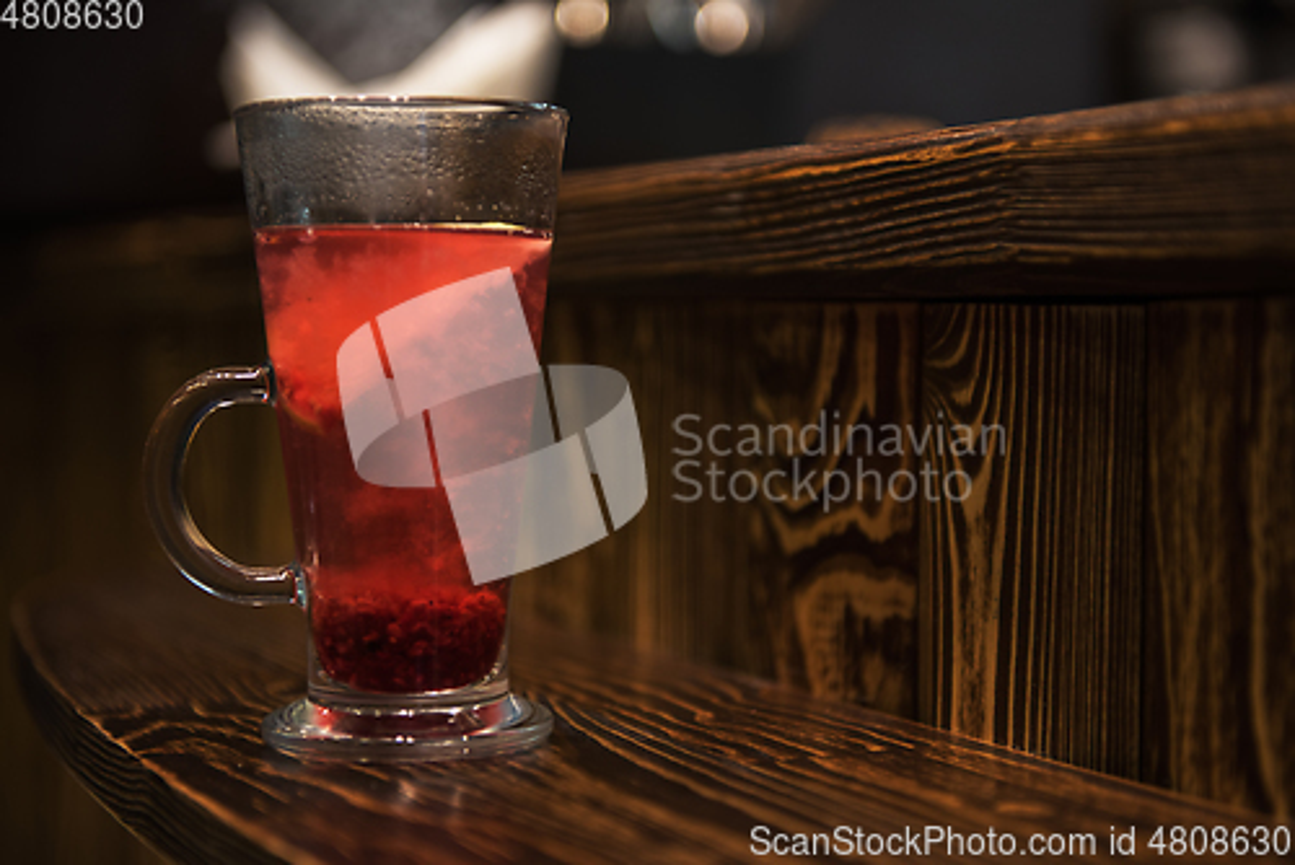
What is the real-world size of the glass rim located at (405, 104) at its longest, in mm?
Roughly 74 mm at its longest.
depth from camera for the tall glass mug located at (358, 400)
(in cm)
About 44.2 cm.
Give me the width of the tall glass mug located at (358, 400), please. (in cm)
Approximately 8.0 cm.
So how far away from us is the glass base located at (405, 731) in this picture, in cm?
Its depth is about 45.0 cm.
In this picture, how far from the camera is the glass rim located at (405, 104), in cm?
Roughly 43.7 cm.
